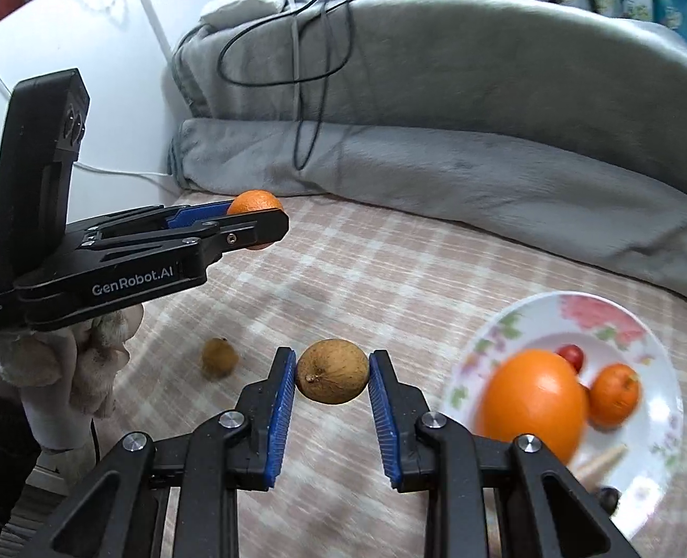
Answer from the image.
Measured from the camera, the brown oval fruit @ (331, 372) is 11.0 centimetres away.
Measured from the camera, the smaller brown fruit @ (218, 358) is 22.5 centimetres away.
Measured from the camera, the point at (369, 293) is 25.9 centimetres away.
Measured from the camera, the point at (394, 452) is 7.1 centimetres away.
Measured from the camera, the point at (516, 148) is 23.0 centimetres away.
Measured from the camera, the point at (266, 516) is 16.1 centimetres away.
